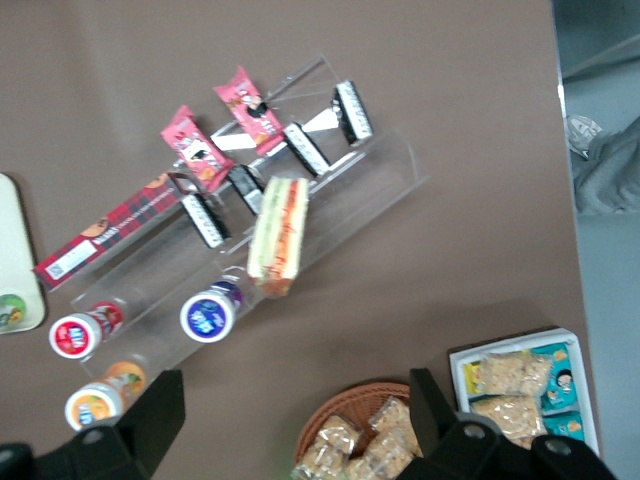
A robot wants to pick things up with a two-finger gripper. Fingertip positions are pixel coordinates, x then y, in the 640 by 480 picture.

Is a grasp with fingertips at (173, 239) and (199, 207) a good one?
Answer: No

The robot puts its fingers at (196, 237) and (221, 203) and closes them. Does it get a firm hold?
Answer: Yes

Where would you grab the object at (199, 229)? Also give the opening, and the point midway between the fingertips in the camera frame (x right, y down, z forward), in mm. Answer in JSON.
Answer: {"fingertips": [[194, 190], [214, 251]], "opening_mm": 87, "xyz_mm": [-162, -26, 523]}

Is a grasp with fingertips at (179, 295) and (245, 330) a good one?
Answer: Yes

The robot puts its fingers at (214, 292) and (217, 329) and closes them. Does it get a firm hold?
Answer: No

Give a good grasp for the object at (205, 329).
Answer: [[189, 288], [238, 332]]

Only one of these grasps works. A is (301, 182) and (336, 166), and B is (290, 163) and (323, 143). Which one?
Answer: B

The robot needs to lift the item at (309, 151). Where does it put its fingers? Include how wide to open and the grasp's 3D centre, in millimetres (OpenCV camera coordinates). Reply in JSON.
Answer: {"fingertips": [[291, 164], [321, 141]], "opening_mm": 51, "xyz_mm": [-23, -117, 515]}

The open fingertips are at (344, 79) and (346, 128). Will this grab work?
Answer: No

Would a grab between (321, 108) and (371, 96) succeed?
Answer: Yes

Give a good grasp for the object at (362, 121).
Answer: [[333, 125], [369, 109]]

